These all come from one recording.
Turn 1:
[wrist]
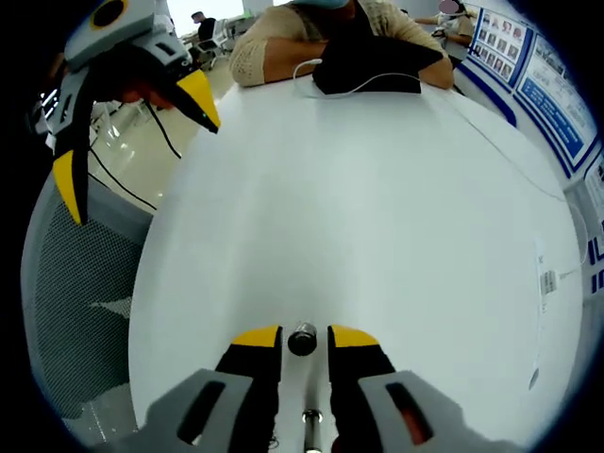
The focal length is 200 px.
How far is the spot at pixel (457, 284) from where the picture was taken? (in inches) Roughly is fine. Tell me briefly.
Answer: Looks like 6 inches.
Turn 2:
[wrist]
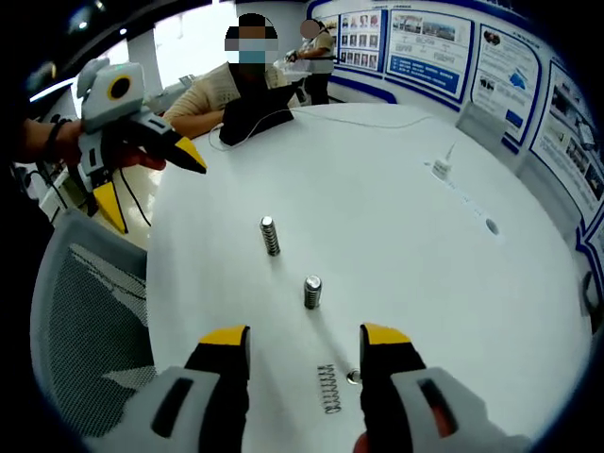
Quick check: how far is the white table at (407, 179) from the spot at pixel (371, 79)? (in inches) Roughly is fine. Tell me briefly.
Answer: 115 inches
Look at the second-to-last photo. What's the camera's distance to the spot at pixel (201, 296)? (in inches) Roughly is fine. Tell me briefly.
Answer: I'd say 6 inches.
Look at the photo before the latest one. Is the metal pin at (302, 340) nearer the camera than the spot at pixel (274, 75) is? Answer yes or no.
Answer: yes
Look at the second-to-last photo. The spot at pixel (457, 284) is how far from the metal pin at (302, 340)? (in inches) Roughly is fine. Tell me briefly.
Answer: About 7 inches apart.
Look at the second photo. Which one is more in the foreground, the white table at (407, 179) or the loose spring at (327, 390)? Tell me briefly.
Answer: Going with the loose spring.
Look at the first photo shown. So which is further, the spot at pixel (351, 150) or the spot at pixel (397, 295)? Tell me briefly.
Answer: The spot at pixel (351, 150) is further away.
